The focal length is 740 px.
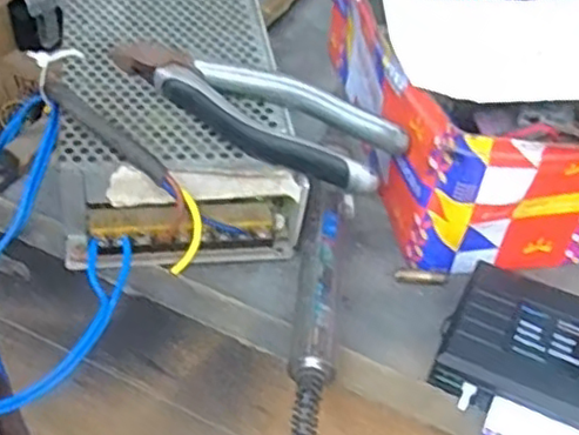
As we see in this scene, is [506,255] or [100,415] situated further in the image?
[100,415]

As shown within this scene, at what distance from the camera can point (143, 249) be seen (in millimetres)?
349

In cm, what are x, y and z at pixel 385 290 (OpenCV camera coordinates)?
(4.7, 3.6, 36.2)

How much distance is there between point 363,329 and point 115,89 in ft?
0.555

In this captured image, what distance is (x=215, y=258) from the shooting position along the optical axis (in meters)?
0.360

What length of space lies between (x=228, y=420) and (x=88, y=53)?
0.670 feet

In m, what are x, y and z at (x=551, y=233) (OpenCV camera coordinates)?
(0.127, 0.008, 0.366)

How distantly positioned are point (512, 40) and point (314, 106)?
10.9cm

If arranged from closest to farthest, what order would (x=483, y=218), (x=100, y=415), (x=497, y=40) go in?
(x=483, y=218)
(x=497, y=40)
(x=100, y=415)

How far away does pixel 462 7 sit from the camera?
1.317 ft

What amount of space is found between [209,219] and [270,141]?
4.8cm

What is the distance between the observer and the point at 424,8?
39.3 centimetres

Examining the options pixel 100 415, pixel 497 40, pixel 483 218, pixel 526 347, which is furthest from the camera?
pixel 100 415

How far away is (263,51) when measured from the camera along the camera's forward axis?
41.1 centimetres

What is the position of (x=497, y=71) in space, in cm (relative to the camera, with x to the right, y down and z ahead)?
(9.9, -7.0, 36.2)

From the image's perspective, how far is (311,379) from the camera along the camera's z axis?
11.80 inches

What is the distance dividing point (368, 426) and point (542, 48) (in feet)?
0.676

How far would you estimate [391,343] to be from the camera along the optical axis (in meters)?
0.339

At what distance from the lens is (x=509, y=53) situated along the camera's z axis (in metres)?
0.375

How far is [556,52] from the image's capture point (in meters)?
0.379

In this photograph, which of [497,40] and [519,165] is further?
[497,40]

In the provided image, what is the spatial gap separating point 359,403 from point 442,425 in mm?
36

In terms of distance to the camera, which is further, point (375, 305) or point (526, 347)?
point (375, 305)
